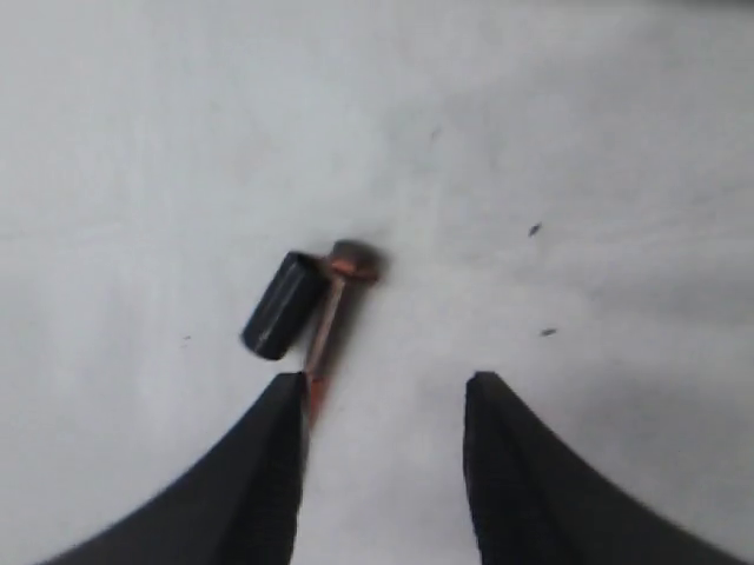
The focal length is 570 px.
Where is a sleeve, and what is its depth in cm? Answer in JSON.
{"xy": [282, 305], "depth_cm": 19.8}
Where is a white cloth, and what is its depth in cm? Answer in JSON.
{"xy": [589, 141], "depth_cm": 17.5}
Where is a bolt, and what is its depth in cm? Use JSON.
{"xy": [330, 319], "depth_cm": 20.0}
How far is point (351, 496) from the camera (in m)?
0.210
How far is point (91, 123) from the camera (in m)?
0.231
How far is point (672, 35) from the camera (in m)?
0.165
